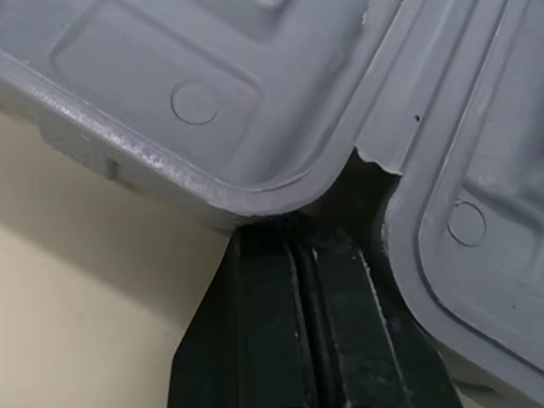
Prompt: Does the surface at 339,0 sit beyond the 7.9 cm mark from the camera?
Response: yes

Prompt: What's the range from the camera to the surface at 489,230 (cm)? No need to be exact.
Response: 10 cm

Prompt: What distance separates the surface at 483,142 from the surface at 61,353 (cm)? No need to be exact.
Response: 8 cm

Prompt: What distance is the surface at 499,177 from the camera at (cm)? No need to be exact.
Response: 10 cm

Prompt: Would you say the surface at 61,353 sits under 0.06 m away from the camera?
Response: no

